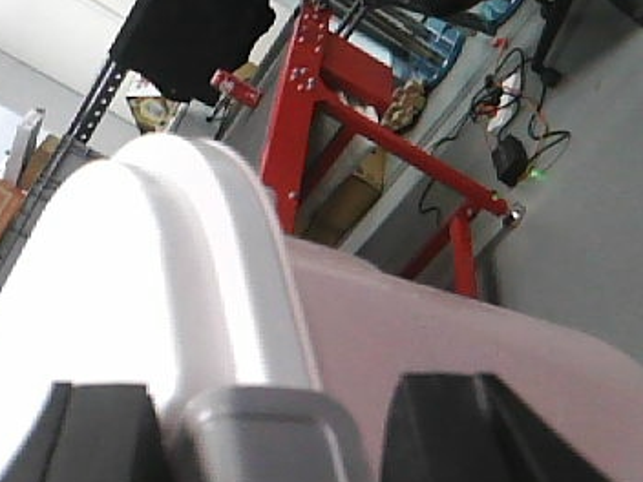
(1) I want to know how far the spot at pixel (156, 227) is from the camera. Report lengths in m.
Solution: Around 0.173 m.
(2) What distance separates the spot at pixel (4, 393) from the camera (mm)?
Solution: Around 234 mm.
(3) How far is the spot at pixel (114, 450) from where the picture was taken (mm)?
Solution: Around 94 mm.
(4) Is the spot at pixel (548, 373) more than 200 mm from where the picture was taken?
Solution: Yes.
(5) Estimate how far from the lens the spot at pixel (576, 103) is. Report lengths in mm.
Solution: Around 2503 mm.
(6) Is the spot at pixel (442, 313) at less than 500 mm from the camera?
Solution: Yes.
